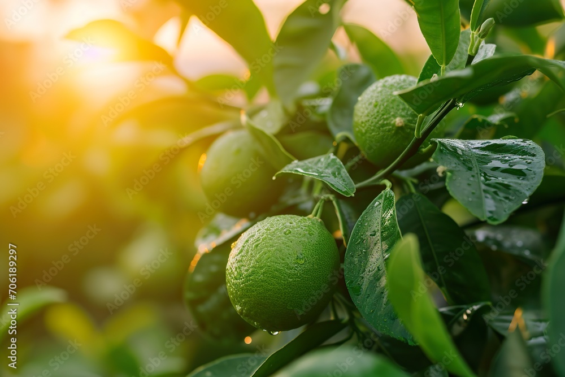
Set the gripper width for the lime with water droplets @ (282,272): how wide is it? 4.8 cm
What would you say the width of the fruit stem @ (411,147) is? 0.5 cm
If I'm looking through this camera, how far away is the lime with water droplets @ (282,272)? 27.4 cm
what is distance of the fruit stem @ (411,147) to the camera 27.9 cm
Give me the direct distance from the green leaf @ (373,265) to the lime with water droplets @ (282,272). 3.9 cm
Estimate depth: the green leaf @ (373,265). 26.8 cm
